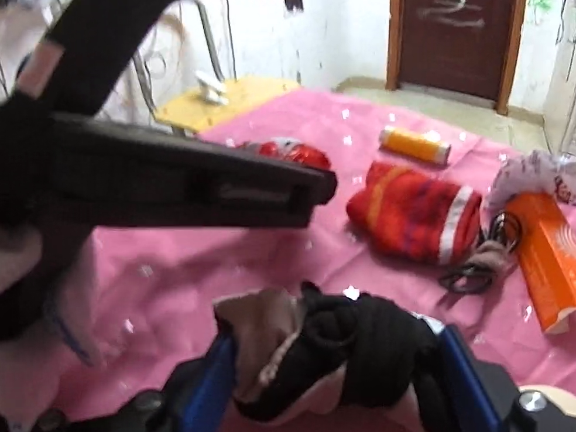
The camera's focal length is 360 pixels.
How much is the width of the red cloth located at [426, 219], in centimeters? 8 centimeters
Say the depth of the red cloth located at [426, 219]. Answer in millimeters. 202 millimeters
